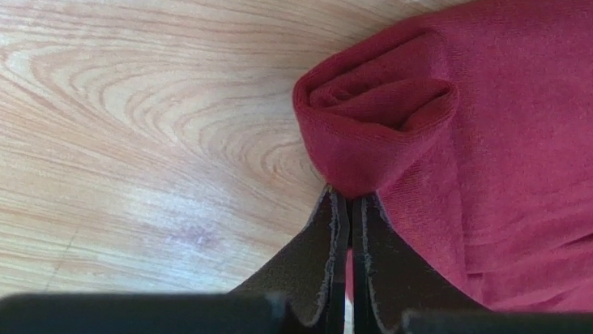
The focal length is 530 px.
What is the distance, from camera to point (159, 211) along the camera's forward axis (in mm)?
191

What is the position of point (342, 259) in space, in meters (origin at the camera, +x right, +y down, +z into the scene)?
(0.008, 0.016, 0.095)

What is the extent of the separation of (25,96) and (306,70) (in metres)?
0.078

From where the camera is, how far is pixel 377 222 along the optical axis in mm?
112

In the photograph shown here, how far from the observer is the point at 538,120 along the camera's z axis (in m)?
0.169

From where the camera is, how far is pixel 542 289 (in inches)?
9.32

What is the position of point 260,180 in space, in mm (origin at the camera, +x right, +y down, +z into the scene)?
(-12, 4, 183)

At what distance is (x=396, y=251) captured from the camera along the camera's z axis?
96 mm

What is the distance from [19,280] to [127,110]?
3.83 inches

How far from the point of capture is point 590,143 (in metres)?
0.179

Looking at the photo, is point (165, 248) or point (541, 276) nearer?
point (165, 248)

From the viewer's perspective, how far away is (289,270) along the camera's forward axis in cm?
8.8

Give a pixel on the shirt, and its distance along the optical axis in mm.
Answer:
(376, 120), 150 mm

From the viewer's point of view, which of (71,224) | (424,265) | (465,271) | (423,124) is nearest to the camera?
(424,265)

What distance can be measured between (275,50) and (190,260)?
101 millimetres

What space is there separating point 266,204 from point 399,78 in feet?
0.235

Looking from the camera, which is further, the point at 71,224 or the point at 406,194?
the point at 71,224

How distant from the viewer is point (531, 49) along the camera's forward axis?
0.147 m
